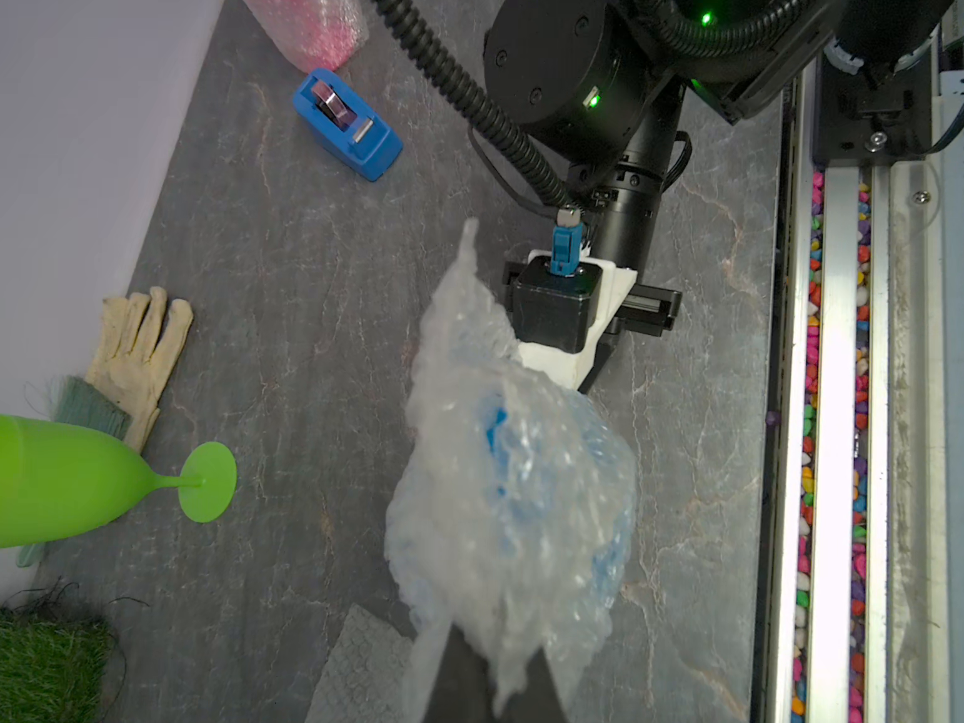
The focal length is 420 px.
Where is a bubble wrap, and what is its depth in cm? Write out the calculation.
Location: (317, 30)
Edges: (269, 35), (367, 35)
Apparent size = 367 - 269 = 98 px
Real size ≈ 10.8 cm
Depth = focal length · real size / apparent size = 420 · 10.8 / 98 = 46.3 cm
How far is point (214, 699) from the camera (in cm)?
37.7
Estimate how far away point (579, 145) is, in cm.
17.7
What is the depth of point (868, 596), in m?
0.27
